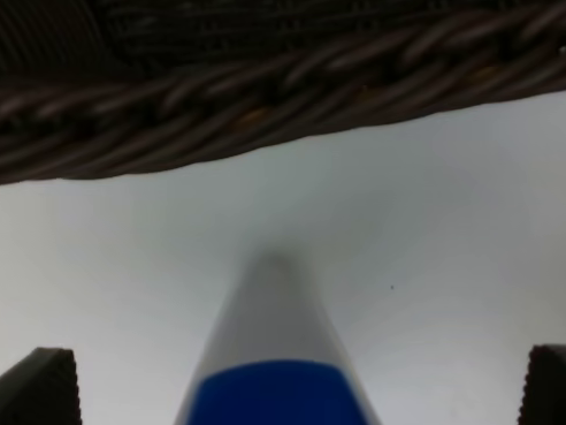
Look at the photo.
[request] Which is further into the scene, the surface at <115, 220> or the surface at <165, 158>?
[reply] the surface at <115, 220>
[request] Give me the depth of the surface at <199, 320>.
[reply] about 212 millimetres
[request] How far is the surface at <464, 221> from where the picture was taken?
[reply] about 213 millimetres
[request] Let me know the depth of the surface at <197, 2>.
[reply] about 201 millimetres
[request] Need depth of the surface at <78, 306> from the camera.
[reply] about 211 millimetres
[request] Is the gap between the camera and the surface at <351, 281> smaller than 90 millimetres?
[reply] no
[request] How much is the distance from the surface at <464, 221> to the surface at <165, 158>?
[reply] about 123 millimetres
